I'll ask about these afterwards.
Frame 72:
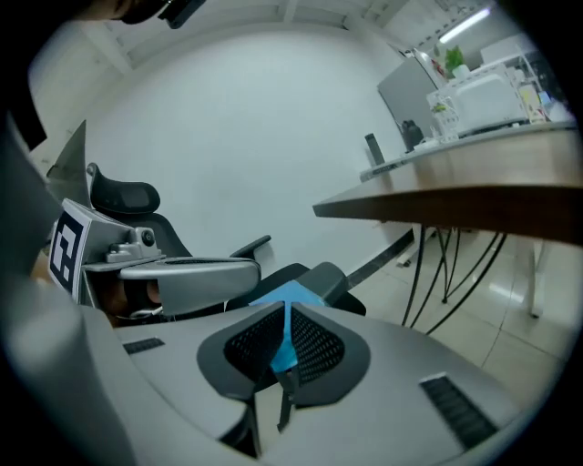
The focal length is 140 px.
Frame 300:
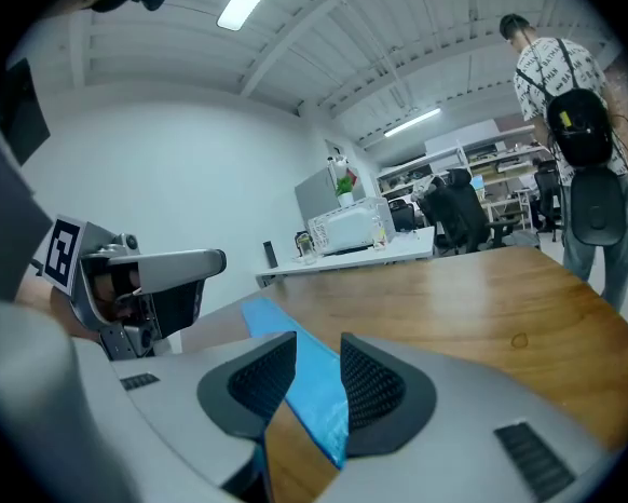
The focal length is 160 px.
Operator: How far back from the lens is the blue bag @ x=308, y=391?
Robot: approximately 15.9 cm
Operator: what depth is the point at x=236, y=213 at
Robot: approximately 121.7 cm
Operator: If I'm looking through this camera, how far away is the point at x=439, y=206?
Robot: approximately 143.2 cm
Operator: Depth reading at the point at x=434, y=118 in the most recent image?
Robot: approximately 227.3 cm
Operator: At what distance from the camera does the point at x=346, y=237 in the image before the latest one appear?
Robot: approximately 87.7 cm
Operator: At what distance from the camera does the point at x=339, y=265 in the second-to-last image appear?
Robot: approximately 89.2 cm
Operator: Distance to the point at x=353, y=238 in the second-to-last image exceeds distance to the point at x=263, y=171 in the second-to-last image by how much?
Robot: approximately 15.0 cm
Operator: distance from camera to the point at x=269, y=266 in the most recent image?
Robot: approximately 135.6 cm
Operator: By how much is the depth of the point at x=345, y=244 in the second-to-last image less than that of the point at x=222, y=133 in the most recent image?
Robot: 28.4 cm
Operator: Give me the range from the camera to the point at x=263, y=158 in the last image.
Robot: approximately 144.8 cm
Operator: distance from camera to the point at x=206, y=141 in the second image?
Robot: approximately 106.6 cm
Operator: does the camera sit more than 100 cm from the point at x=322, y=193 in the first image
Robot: nope
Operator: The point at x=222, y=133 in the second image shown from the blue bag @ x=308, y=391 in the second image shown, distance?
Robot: approximately 177.7 cm
